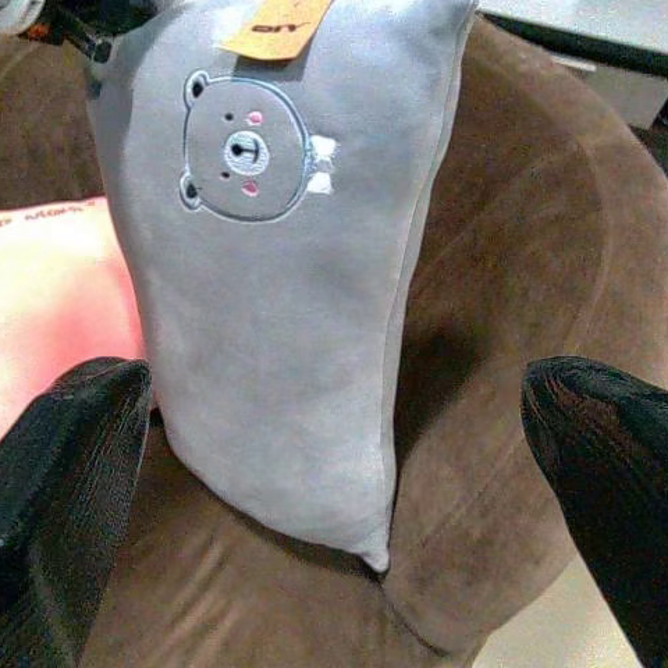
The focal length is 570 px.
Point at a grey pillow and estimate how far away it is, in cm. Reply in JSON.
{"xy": [283, 265], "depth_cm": 32.5}
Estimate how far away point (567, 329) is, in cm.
40.6
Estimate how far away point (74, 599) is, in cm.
7.0
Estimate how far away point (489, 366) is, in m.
0.418
